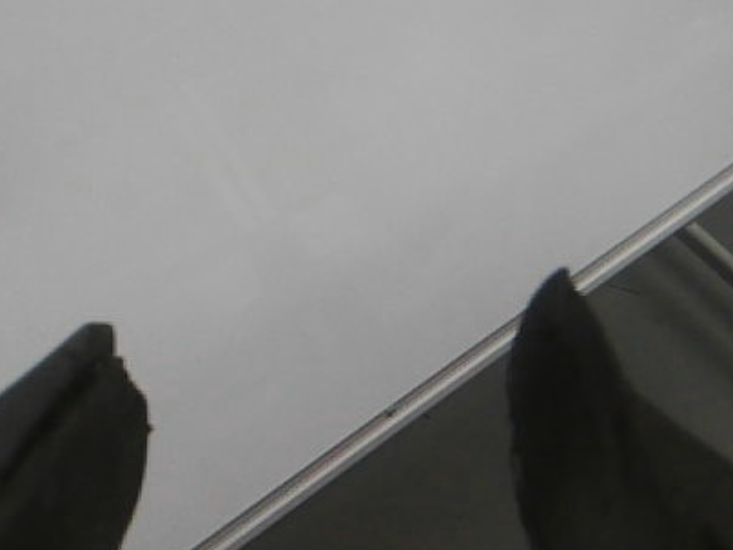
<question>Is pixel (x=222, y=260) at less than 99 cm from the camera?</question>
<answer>Yes.</answer>
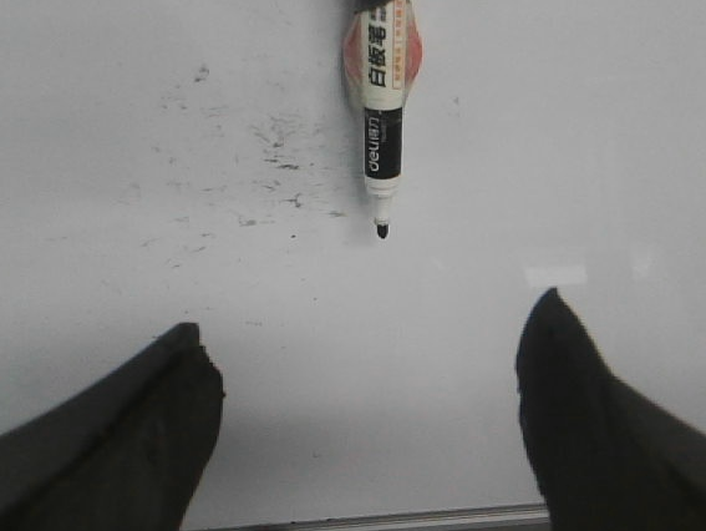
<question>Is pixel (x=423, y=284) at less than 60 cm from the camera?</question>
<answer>Yes.</answer>
